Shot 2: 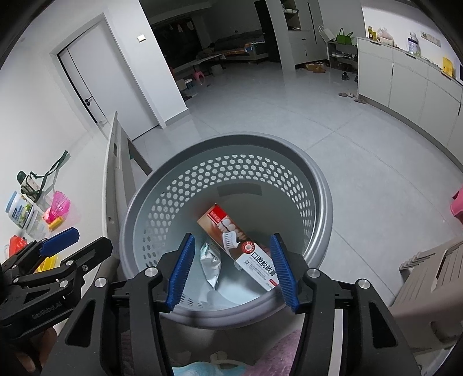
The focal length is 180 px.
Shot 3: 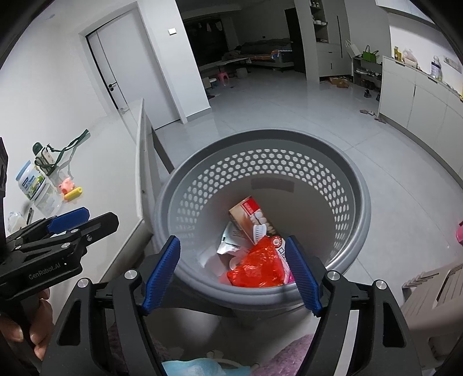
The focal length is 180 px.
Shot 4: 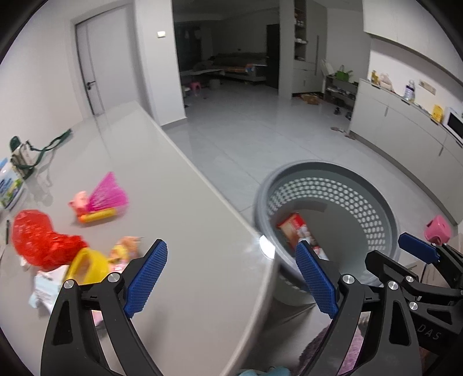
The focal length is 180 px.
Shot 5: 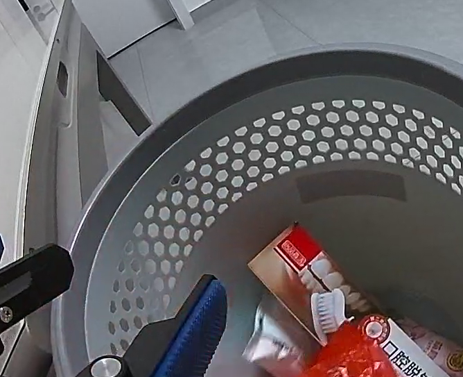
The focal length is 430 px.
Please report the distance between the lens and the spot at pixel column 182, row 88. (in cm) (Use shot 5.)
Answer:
The distance from the camera to the spot at pixel column 182, row 88 is 185.6 centimeters.
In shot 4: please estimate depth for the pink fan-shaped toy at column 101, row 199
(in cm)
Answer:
The depth of the pink fan-shaped toy at column 101, row 199 is 20.4 centimeters.
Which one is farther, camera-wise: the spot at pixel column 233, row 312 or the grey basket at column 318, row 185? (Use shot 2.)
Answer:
Of the spot at pixel column 233, row 312 and the grey basket at column 318, row 185, the one sitting further away is the grey basket at column 318, row 185.
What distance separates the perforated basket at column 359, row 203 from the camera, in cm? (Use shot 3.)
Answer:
The distance from the camera to the perforated basket at column 359, row 203 is 15.3 centimeters.
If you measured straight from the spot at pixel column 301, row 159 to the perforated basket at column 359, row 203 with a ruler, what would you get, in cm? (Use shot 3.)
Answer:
The straight-line distance between the spot at pixel column 301, row 159 and the perforated basket at column 359, row 203 is 14.4 centimeters.
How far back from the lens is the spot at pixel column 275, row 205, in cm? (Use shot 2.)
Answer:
The estimated depth of the spot at pixel column 275, row 205 from the camera is 31.0 centimeters.
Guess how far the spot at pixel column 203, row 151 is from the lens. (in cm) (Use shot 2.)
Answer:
The spot at pixel column 203, row 151 lies at roughly 28.6 centimeters from the camera.
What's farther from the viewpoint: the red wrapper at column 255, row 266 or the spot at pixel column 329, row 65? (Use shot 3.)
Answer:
As for the red wrapper at column 255, row 266 and the spot at pixel column 329, row 65, the farther away is the spot at pixel column 329, row 65.
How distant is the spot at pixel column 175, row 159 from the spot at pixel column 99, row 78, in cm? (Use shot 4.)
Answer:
The spot at pixel column 175, row 159 lies at a distance from the spot at pixel column 99, row 78 of about 240.4 centimeters.
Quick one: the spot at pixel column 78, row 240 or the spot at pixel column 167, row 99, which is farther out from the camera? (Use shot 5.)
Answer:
Between the spot at pixel column 167, row 99 and the spot at pixel column 78, row 240, the object deeper in the scene is the spot at pixel column 167, row 99.
